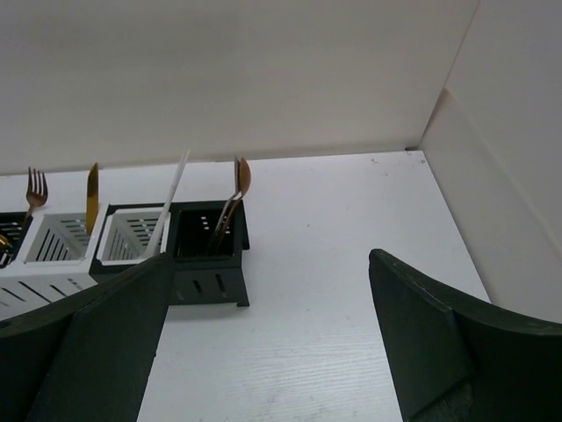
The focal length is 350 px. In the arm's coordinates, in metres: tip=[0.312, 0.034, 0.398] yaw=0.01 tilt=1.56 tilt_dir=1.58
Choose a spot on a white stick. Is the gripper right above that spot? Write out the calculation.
White stick: pixel (153, 245)
Going straight down, the gripper lands at: (283, 414)
Gap right in the image ≈ -0.176 m
Gap up in the image ≈ 0.188 m
Image right, in the arm's axes = (cos(yaw), sin(yaw)) = (cos(0.01), sin(0.01)) = (1.000, 0.010)
Image up, in the arm's axes = (-sin(yaw), cos(yaw)) = (-0.010, 1.000)
Move = gap right × image right + gap up × image up = -0.176 × (1.000, 0.010) + 0.188 × (-0.010, 1.000) = (-0.178, 0.186) m
Goal = tip + move = (0.312, 0.034) + (-0.178, 0.186) = (0.134, 0.220) m
Length of the move = √((-0.178)² + 0.186²) = 0.257 m
Lined up (within 0.02 m)? 0.257 ≥ 0.02, so no
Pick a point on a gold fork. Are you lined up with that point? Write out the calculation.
Gold fork: pixel (38, 192)
Going straight down, the gripper lands at: (283, 414)
Gap right in the image ≈ -0.324 m
Gap up in the image ≈ 0.233 m
Image right, in the arm's axes = (cos(yaw), sin(yaw)) = (cos(0.01), sin(0.01)) = (1.000, 0.010)
Image up, in the arm's axes = (-sin(yaw), cos(yaw)) = (-0.010, 1.000)
Move = gap right × image right + gap up × image up = -0.324 × (1.000, 0.010) + 0.233 × (-0.010, 1.000) = (-0.326, 0.230) m
Goal = tip + move = (0.312, 0.034) + (-0.326, 0.230) = (-0.014, 0.264) m
Length of the move = √((-0.326)² + 0.230²) = 0.399 m
Lined up (within 0.02 m)? 0.399 ≥ 0.02, so no
